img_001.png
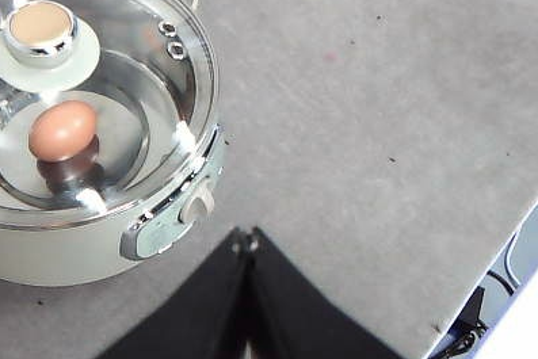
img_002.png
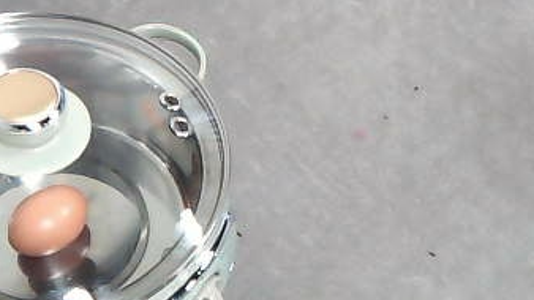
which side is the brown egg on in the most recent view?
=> left
